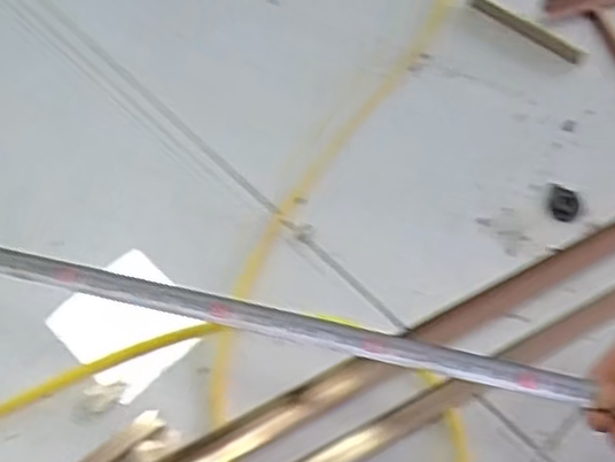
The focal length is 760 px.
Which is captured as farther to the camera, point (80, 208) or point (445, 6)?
point (445, 6)

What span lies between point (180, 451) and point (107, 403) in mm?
81

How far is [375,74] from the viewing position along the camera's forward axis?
79.7 centimetres

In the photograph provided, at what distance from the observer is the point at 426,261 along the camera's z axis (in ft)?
2.267

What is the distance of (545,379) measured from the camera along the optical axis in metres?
0.480

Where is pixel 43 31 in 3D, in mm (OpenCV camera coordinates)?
(-273, -205, 778)

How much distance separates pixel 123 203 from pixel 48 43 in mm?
195

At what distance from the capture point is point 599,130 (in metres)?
0.761

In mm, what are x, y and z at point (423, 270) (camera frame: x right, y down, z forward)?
(105, 36, 688)

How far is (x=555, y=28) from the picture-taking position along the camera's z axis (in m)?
0.818

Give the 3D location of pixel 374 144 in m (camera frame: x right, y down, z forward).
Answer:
(0.065, -0.085, 0.745)

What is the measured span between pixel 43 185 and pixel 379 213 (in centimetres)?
32.2

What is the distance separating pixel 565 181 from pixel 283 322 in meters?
0.378

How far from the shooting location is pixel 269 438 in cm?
61.5

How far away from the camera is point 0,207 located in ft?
2.344

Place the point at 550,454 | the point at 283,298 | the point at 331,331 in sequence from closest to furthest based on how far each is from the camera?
the point at 331,331, the point at 550,454, the point at 283,298

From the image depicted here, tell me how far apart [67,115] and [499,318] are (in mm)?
451

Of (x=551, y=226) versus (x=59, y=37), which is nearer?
(x=551, y=226)

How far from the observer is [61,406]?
24.66 inches

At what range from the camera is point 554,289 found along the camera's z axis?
682 millimetres

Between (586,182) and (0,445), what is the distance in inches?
22.65

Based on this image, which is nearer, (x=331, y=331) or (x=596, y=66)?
(x=331, y=331)

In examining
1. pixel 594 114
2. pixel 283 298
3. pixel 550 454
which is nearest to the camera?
pixel 550 454
